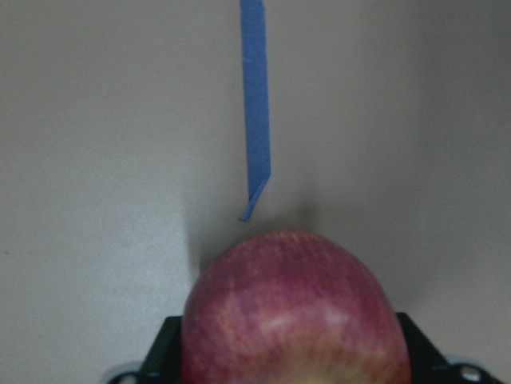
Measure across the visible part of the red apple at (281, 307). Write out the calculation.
Physical span ≈ 7.4 cm
Edges: (185, 307), (390, 307)
Apparent span = 390 − 185 = 205 px
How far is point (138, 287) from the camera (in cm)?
16.4
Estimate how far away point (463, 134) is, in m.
0.150
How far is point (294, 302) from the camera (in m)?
0.120
